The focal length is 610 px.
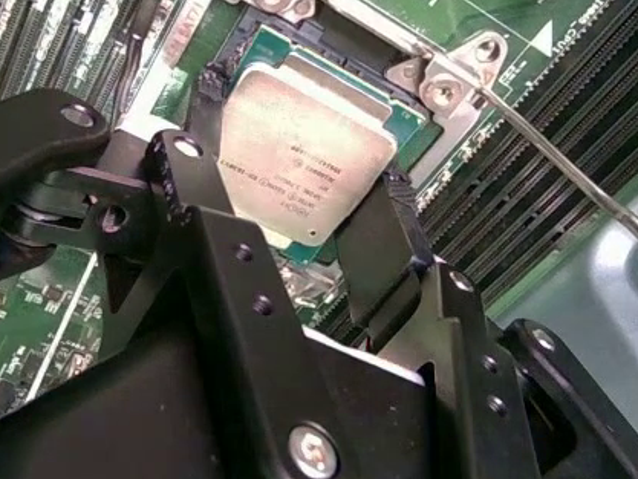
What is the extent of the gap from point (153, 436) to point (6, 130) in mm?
53

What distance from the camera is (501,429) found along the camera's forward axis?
88 mm

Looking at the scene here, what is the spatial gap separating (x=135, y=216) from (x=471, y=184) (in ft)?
0.305

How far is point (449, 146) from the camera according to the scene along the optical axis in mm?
157

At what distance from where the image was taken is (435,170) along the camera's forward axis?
16.2cm

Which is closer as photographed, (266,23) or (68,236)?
(68,236)

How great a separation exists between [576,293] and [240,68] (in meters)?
0.113

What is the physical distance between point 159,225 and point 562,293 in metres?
0.128

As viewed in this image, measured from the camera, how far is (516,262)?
0.597ft

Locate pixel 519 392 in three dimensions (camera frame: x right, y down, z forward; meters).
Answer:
(0.030, 0.023, 0.099)

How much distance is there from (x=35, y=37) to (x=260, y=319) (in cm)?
9.6

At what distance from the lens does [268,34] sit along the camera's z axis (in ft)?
0.428

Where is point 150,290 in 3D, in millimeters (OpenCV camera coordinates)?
(-27, 8, 95)

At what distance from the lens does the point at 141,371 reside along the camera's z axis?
6.9 cm

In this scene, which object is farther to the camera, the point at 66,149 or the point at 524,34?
the point at 524,34

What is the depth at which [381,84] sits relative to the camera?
14.3 centimetres

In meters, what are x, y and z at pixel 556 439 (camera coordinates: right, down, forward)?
(0.039, 0.033, 0.109)

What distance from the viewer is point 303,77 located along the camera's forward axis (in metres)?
0.138

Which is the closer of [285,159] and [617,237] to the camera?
[285,159]

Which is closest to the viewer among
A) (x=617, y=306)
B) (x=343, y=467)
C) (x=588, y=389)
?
(x=343, y=467)

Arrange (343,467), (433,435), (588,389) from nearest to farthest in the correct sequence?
(343,467), (433,435), (588,389)

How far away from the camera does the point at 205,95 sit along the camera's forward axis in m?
0.132

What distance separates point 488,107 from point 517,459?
0.093m
